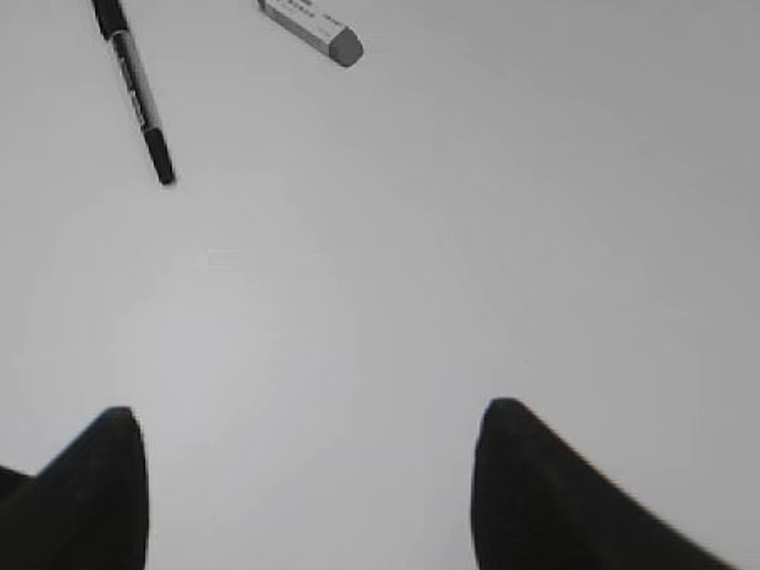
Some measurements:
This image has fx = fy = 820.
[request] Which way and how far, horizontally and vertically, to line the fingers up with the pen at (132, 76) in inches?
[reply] Left: 3.3 inches, up: 0.1 inches
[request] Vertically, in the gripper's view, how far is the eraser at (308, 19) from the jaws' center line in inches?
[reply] Up: 1.1 inches
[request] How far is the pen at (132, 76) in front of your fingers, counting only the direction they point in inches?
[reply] 12.7 inches
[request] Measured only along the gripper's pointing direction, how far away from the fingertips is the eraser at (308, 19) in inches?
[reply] 13.5 inches
